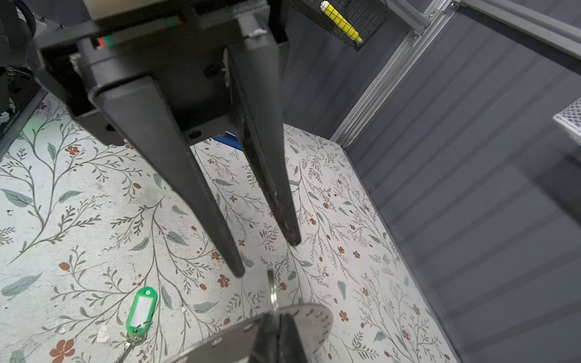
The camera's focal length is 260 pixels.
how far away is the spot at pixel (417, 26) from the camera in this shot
The spot at pixel (417, 26) sits about 69.2 cm away.

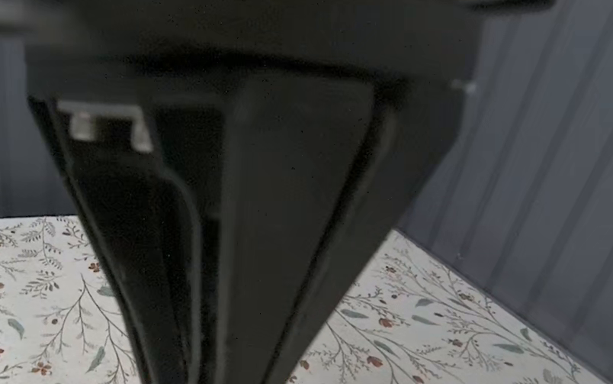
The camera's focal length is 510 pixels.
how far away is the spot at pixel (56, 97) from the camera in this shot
The spot at pixel (56, 97) sits about 8.5 cm away.

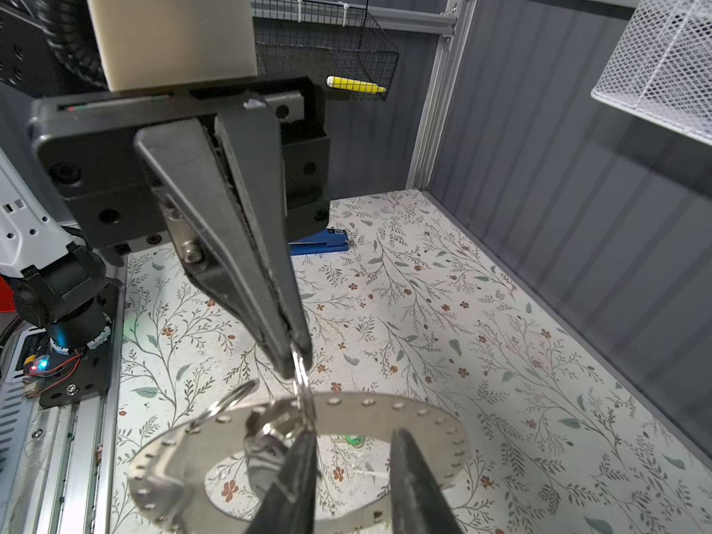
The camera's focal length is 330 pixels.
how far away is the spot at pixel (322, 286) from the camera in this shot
The spot at pixel (322, 286) sits about 62.0 cm away.

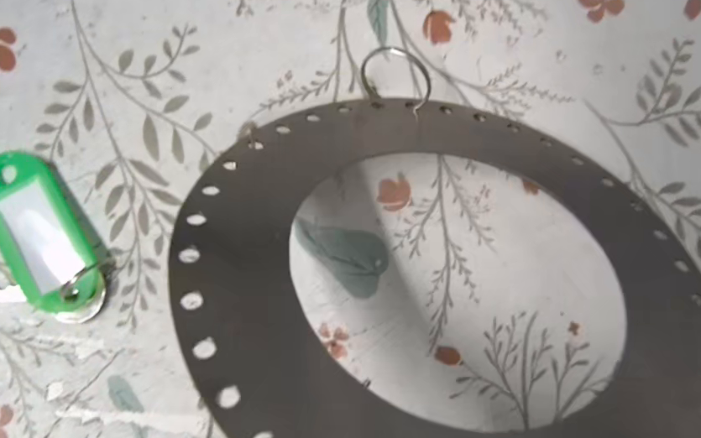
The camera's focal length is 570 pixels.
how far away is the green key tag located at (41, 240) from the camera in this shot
The green key tag located at (41, 240) sits about 17.0 cm away.

